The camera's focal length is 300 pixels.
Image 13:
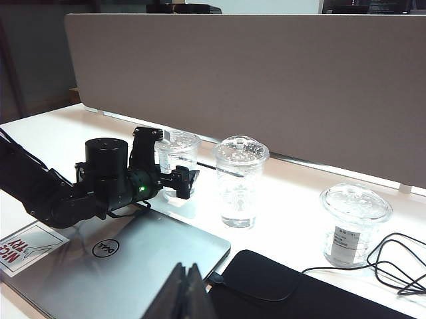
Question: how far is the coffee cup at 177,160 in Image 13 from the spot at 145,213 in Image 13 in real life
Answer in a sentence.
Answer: That's roughly 11 cm.

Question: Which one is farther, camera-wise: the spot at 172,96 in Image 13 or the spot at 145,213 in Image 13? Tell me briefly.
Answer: The spot at 172,96 in Image 13, I'd say.

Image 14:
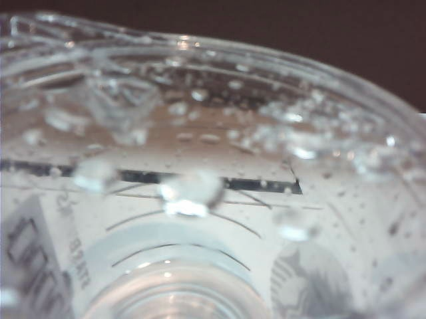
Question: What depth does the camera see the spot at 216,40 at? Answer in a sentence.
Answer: The camera is 31 cm from the spot at 216,40.

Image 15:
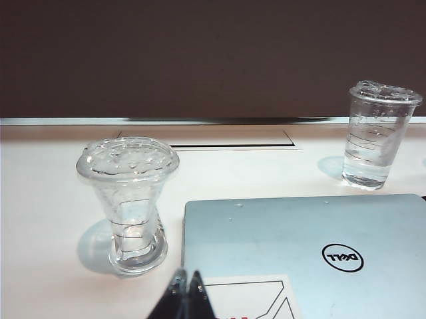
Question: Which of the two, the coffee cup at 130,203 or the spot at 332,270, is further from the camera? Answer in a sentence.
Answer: That's the spot at 332,270.

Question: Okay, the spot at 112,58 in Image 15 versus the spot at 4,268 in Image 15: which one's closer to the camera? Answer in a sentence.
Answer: The spot at 4,268 in Image 15 is closer.

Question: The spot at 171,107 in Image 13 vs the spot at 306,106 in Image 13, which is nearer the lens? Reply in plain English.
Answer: The spot at 306,106 in Image 13, by the look of it.

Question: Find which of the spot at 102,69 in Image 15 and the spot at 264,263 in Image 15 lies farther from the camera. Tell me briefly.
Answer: Farther: the spot at 102,69 in Image 15

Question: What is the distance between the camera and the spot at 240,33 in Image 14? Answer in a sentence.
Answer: Its depth is about 31 cm.

